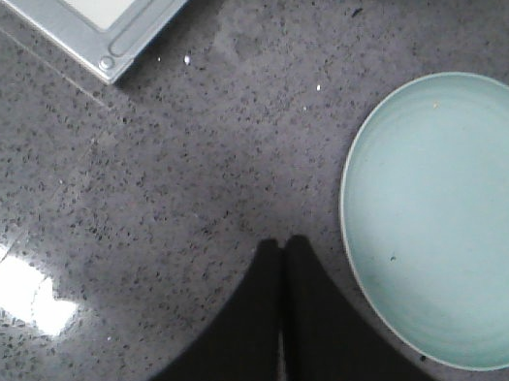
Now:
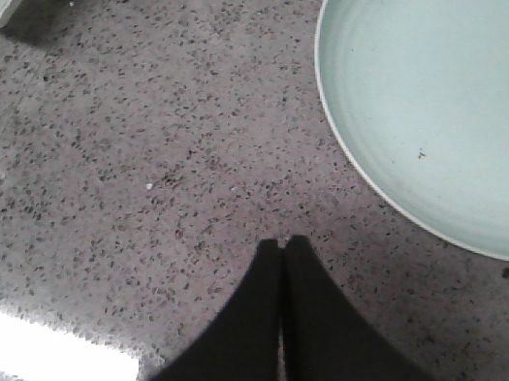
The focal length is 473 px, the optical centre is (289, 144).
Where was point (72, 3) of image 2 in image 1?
[159, 58]
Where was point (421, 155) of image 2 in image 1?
[392, 258]
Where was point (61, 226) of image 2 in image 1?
[117, 250]
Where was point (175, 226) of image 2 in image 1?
[204, 270]
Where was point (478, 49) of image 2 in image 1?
[454, 184]
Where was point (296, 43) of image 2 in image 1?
[326, 141]
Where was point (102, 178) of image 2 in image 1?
[155, 218]
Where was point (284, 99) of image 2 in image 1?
[307, 186]
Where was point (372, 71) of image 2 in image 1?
[376, 181]
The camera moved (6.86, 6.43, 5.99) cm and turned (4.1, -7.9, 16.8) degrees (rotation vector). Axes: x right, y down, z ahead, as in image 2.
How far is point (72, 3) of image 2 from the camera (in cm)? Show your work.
In image 1: (159, 58)
Lens distortion: small
Without the rotation = (159, 58) rotated by (-4.1, 7.9, -16.8) degrees = (213, 124)
Shift in x = 213 - 72 = 141 px
Pixels from centre = 213 - 289 = -76 px
Depth = (focal length × move right - pixels from centre × move ahead) / shift = (473 × 6.86 - (-76) × 5.99) / 141 = (3244.78 - (-455.24)) / 141 = 3700.02 / 141 = 26.2 cm
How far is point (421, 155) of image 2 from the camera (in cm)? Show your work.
In image 1: (392, 258)
Lens distortion: small
Without the rotation = (392, 258) rotated by (-4.1, 7.9, -16.8) degrees = (501, 253)
Shift in y = 253 - 155 = 98 px
Pixels from centre = 253 - 144 = 109 px
Depth = (focal length × move down - pixels from centre × move ahead) / shift = (473 × 6.43 - 109 × 5.99) / 98 = (3041.39 - 652.91) / 98 = 2388.48 / 98 = 24.4 cm
